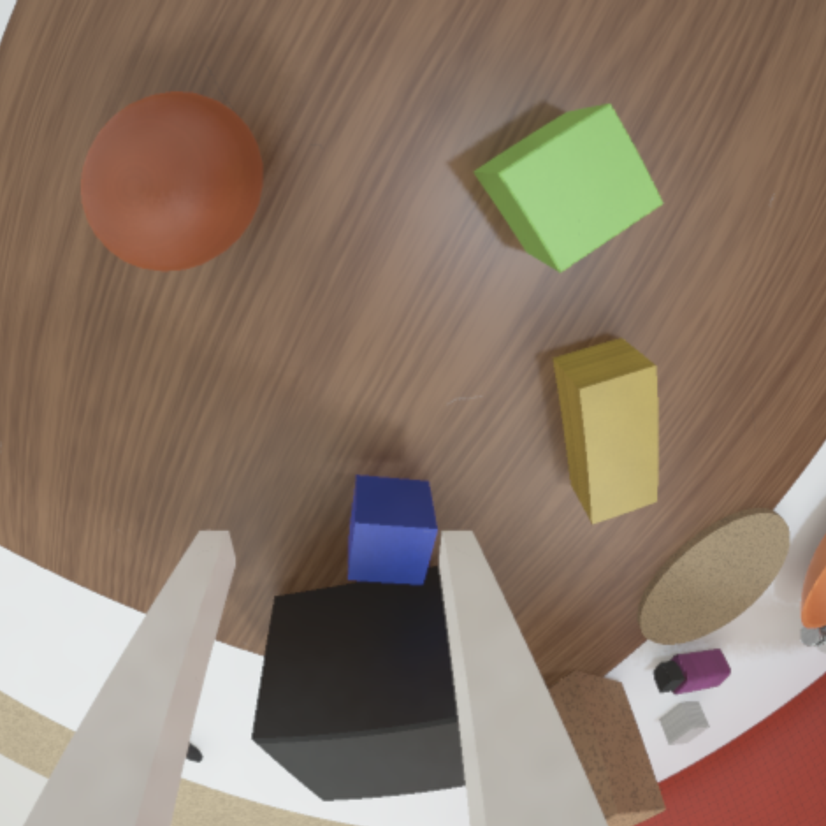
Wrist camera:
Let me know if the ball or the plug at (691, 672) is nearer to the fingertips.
Looks like the ball.

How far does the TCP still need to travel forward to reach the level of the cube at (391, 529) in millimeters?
19 millimetres along the approach axis.

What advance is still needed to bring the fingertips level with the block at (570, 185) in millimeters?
Estimated 17 millimetres.

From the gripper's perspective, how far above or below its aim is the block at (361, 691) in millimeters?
About 55 millimetres down.

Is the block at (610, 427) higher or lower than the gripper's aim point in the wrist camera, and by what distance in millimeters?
20 millimetres up in the tool frame.

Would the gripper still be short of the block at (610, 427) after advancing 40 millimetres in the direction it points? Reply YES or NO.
NO.

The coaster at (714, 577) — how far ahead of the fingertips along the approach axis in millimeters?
Roughly 39 millimetres.

